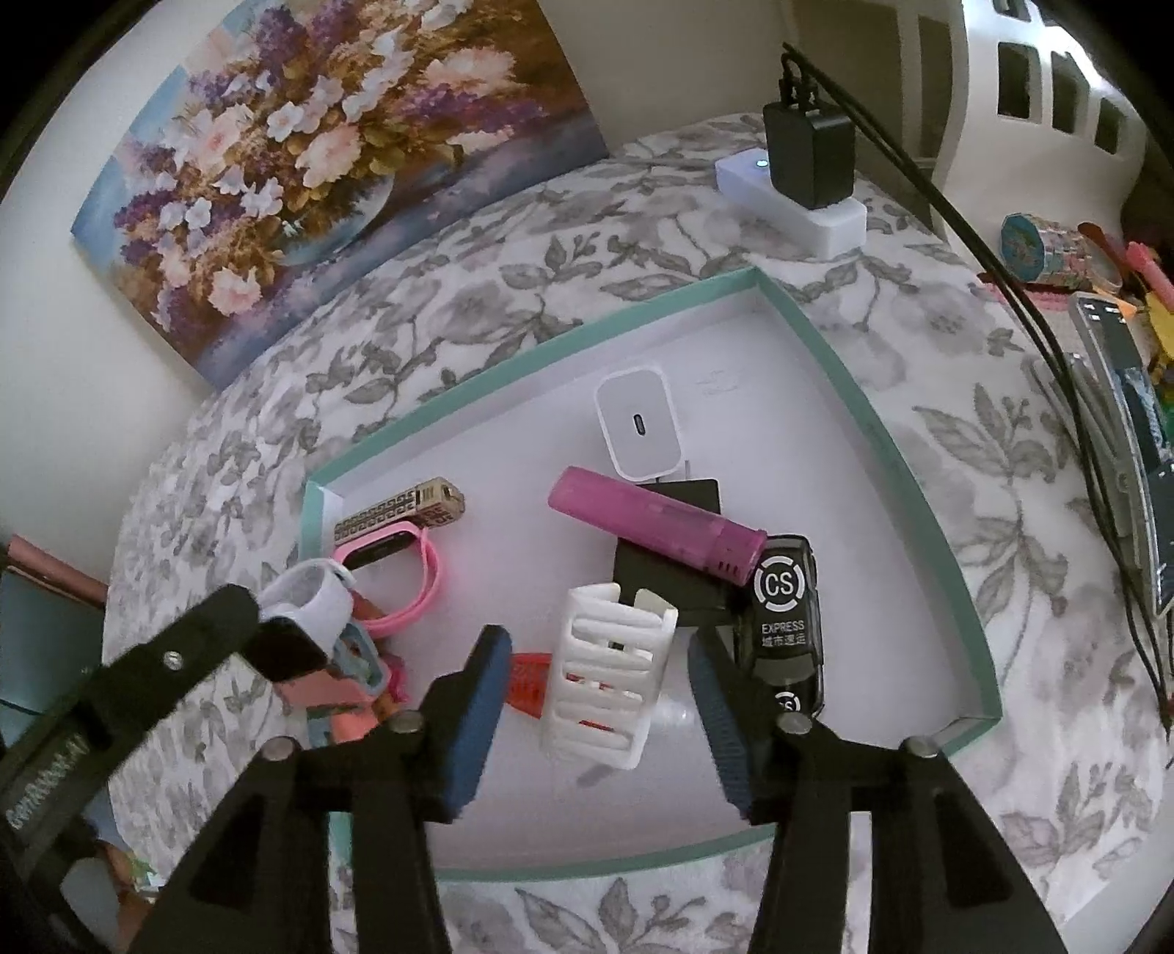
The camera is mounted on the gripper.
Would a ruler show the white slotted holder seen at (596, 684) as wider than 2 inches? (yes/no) No.
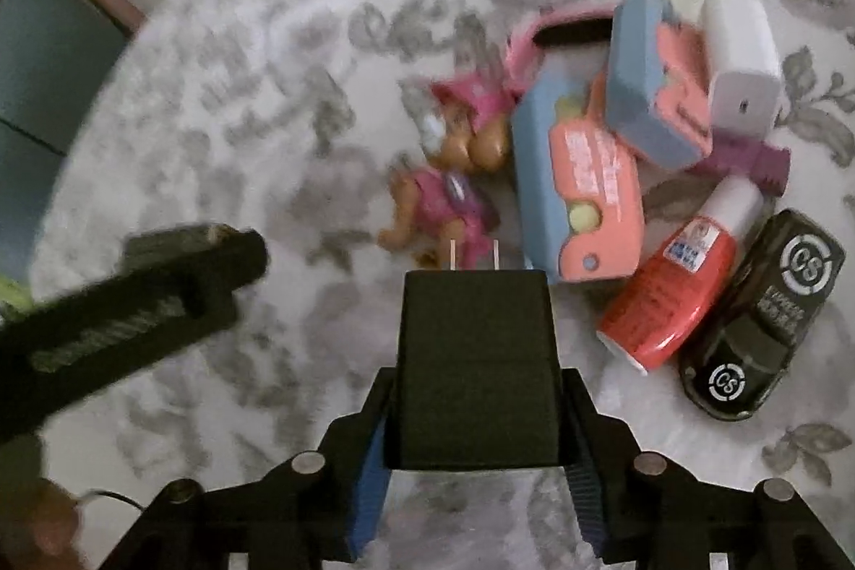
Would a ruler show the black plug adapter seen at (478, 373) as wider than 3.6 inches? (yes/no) No.
